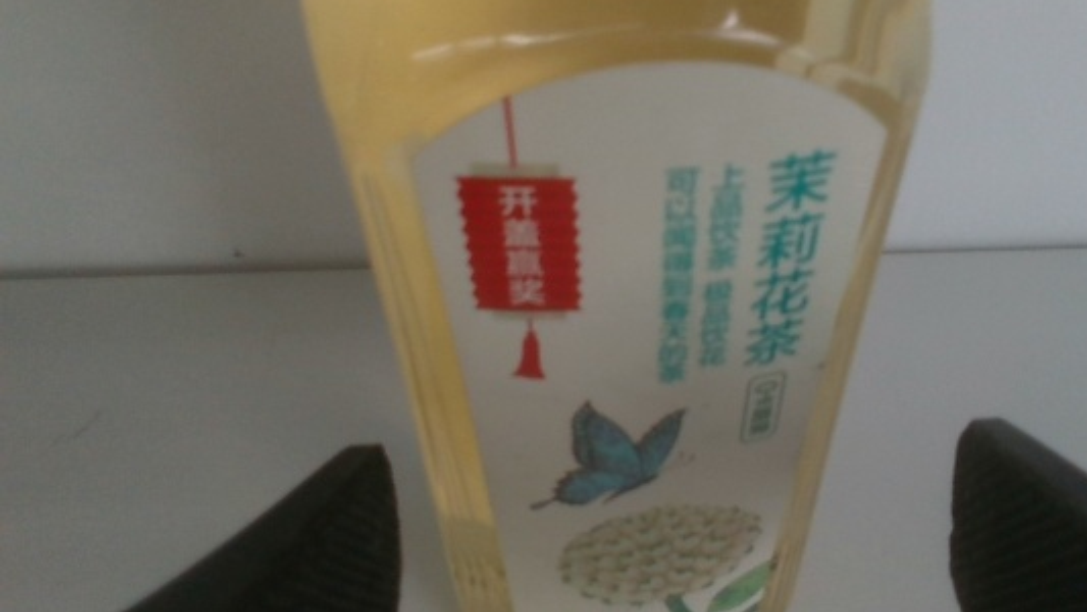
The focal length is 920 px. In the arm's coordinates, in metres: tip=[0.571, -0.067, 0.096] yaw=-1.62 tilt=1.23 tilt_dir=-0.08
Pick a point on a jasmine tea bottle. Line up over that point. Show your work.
Jasmine tea bottle: pixel (612, 266)
Where the gripper would land: (682, 505)
Error right in the picture ≈ -0.011 m
Error up in the picture ≈ 0.002 m
Picture right, in the arm's axes = (cos(yaw), sin(yaw)) = (cos(-1.62), sin(-1.62)) = (-0.049, -0.999)
Picture up, in the arm's axes = (-sin(yaw), cos(yaw)) = (0.999, -0.049)
Move = error right × picture right + error up × picture up = -0.011 × (-0.049, -0.999) + 0.002 × (0.999, -0.049) = (0.003, 0.011) m
Target = tip + move = (0.571, -0.067) + (0.003, 0.011) = (0.574, -0.056) m
Distance to move = √(0.003² + 0.011²) = 0.011 m
Lined up before the move (within 0.02 m)? 0.011 < 0.02, so yes
